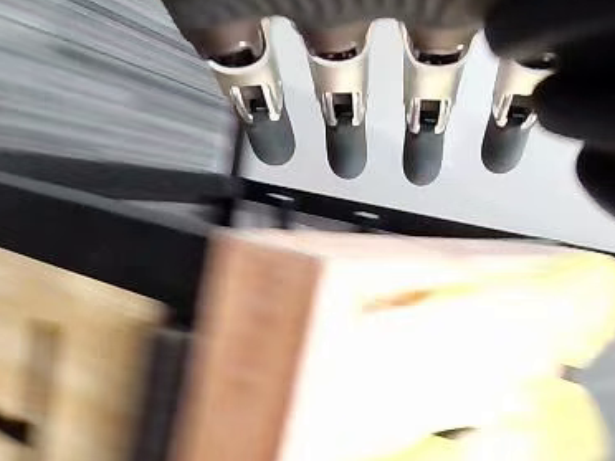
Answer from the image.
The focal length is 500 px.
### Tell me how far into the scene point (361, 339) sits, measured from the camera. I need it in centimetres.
21.2 cm

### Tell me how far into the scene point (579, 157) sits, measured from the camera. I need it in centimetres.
8.1 cm

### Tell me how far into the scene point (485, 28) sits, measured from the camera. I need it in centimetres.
7.5 cm

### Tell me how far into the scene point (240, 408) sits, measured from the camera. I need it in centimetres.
21.8 cm

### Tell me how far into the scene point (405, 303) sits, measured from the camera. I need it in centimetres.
24.1 cm

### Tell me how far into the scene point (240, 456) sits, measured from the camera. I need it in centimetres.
21.4 cm

